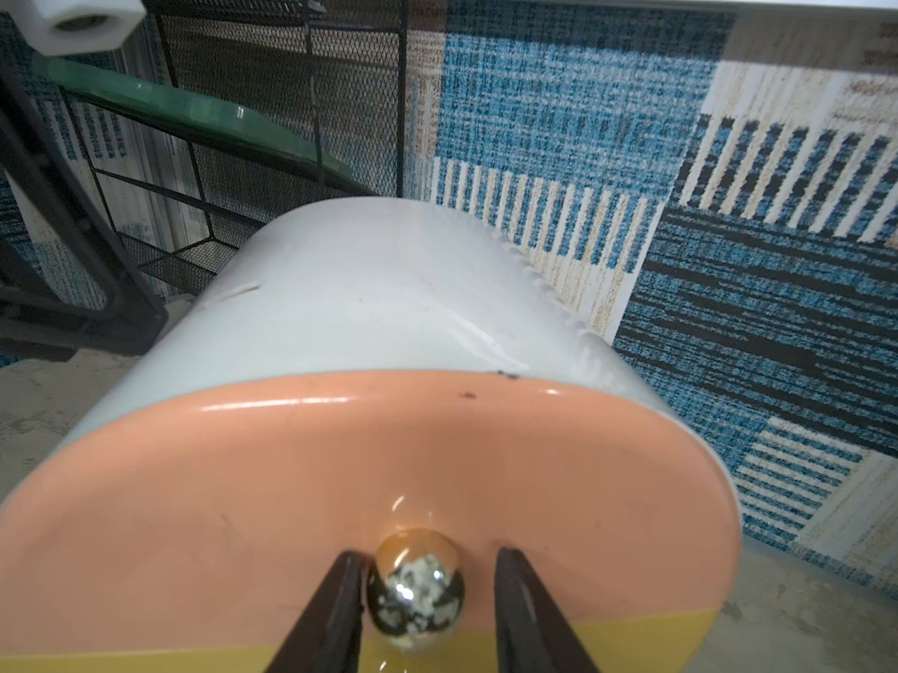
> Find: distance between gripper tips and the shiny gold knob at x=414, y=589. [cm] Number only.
1.1
